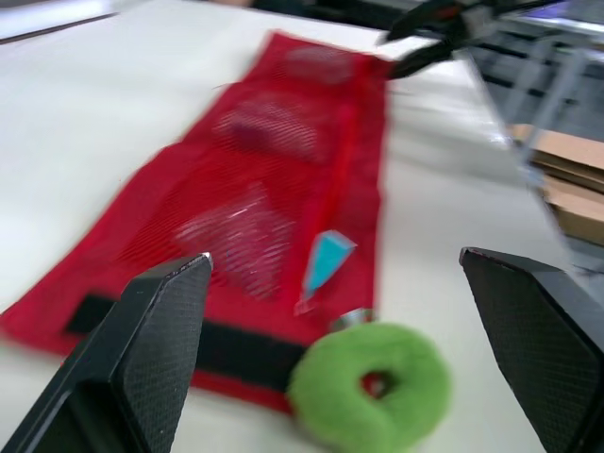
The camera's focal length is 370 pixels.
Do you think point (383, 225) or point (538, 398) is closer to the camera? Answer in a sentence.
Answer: Between point (383, 225) and point (538, 398), the one closer to the camera is point (538, 398).
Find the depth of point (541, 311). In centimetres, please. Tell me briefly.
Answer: The photo places point (541, 311) at a depth of 6.9cm.
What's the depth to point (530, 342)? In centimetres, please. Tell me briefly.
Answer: In this image, the depth of point (530, 342) is roughly 7.2cm.
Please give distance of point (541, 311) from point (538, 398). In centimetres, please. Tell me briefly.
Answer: Between point (541, 311) and point (538, 398), the distance is 1.7cm.
